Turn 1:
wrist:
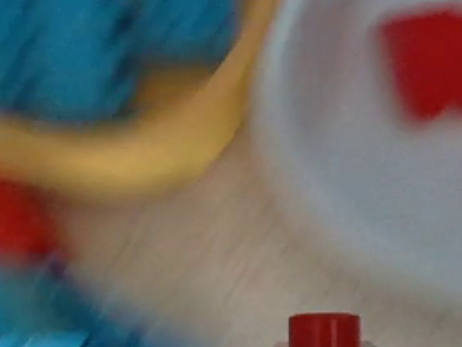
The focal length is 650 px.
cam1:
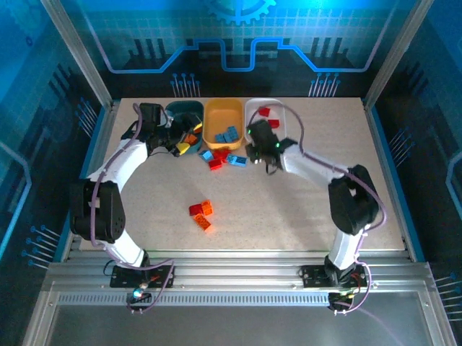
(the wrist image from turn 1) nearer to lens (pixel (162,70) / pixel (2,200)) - pixel (2,200)
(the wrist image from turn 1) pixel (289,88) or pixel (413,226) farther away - pixel (413,226)
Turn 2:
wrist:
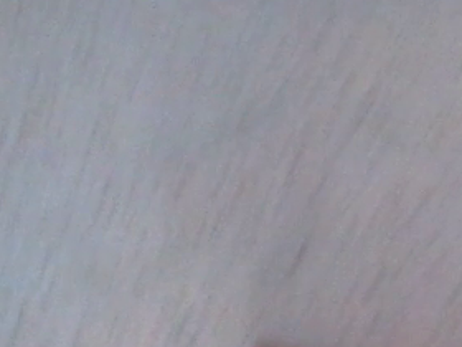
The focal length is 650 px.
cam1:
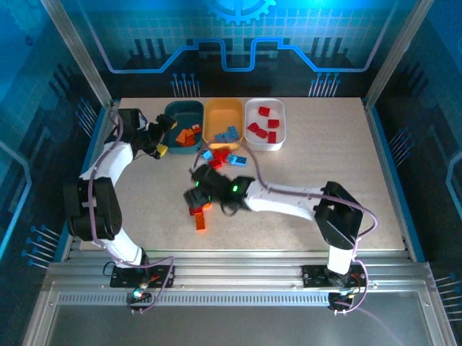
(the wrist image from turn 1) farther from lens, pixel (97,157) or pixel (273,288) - pixel (273,288)
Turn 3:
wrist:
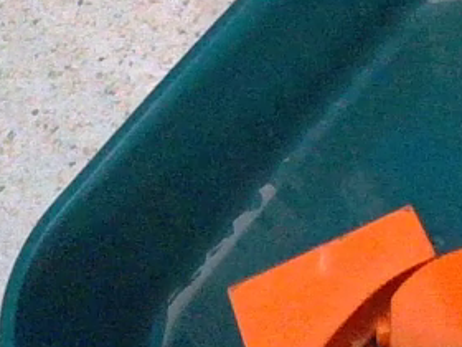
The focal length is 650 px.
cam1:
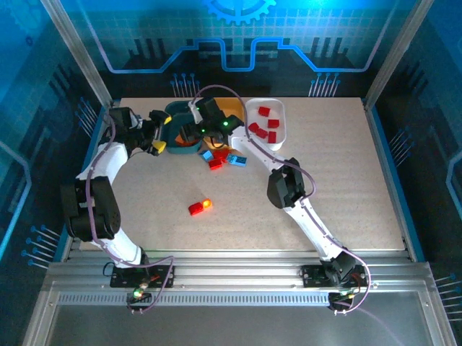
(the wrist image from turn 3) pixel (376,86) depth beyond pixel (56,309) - 5.5 centimeters
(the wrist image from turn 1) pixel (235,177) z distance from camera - 22.7 centimeters
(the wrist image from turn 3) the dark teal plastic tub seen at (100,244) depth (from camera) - 21.3 centimeters
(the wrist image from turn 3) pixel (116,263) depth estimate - 22.0 centimeters
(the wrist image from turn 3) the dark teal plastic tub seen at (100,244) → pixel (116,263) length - 1.1 centimeters
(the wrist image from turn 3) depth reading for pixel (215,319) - 23.5 centimeters
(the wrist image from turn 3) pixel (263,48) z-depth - 22.8 centimeters
